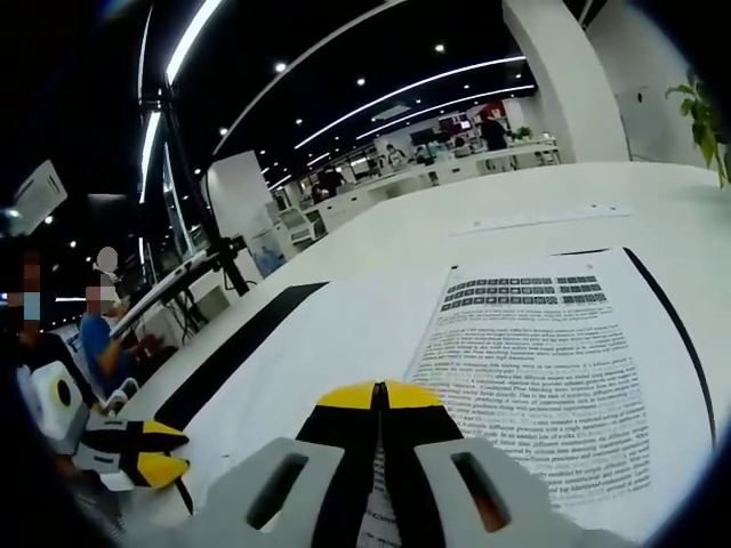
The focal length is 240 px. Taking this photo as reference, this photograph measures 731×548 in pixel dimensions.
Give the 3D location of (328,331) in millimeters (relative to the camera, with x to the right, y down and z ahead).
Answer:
(-44, 49, 223)

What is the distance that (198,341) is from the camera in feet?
1.161

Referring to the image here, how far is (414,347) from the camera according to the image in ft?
0.511

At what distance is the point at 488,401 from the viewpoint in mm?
97

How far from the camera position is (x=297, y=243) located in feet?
10.636

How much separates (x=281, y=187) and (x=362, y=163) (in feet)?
7.034

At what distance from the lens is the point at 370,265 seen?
1.170ft

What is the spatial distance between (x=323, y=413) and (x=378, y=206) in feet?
3.017

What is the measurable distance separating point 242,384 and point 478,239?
1.068 feet

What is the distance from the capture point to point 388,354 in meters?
0.160

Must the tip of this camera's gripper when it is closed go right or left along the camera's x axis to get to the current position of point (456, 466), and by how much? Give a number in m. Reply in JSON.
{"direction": "right", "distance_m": 0.020}

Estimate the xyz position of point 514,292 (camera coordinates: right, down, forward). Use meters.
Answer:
(0.105, 0.009, 0.160)

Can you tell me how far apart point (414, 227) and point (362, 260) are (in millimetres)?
136

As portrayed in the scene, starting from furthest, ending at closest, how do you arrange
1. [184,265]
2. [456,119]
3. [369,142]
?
[369,142], [456,119], [184,265]

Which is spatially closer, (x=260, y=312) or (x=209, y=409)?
(x=209, y=409)

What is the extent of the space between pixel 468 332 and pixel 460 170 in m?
2.147

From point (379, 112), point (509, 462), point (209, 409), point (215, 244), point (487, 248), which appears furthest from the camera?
point (379, 112)

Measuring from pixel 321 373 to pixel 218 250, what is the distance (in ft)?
1.578

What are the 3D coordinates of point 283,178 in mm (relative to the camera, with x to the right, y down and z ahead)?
(-2291, -2555, 5373)

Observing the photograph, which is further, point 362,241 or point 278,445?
point 362,241

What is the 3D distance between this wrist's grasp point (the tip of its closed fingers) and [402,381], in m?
0.014

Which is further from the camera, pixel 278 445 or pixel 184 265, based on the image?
pixel 184 265

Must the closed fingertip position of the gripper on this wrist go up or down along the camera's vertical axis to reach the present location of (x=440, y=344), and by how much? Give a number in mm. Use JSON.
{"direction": "up", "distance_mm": 21}

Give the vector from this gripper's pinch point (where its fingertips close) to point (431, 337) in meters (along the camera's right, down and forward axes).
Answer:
(0.034, -0.023, 0.032)

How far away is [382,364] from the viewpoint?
6.03 inches

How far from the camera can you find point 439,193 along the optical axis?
72.1 cm

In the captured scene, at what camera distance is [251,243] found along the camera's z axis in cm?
405.4
